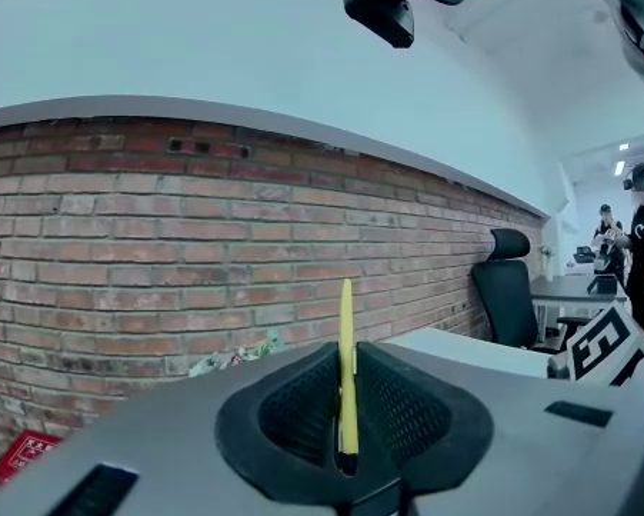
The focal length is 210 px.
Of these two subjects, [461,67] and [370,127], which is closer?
[370,127]

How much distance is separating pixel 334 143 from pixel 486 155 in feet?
3.252

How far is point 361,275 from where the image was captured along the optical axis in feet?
2.474

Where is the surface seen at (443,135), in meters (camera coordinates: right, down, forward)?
(0.539, -0.553, 0.783)

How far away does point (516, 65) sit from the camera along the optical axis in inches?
57.01

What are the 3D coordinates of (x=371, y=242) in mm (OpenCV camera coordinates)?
(184, -57, 778)

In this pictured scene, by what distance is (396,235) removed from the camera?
0.827 metres

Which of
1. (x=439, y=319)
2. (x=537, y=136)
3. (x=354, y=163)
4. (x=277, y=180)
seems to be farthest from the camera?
(x=537, y=136)

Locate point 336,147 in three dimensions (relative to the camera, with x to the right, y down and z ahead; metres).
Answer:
(0.046, -0.402, 0.726)

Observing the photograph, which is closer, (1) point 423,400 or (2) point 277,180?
(1) point 423,400

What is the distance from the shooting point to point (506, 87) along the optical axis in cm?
138.7

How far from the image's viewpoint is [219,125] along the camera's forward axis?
1.865 ft

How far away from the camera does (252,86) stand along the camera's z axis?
1.520 feet

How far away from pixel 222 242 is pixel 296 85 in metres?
0.495

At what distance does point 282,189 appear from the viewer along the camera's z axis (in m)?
0.650

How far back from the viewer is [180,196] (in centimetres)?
53.8

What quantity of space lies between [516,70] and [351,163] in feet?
10.664

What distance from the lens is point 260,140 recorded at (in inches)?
24.46

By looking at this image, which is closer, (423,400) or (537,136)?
(423,400)

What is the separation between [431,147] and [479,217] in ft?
2.262

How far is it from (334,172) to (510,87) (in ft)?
9.052

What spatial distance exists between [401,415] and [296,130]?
69.5 cm

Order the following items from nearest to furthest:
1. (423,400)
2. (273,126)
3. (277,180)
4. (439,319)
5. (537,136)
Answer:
1. (423,400)
2. (273,126)
3. (277,180)
4. (439,319)
5. (537,136)
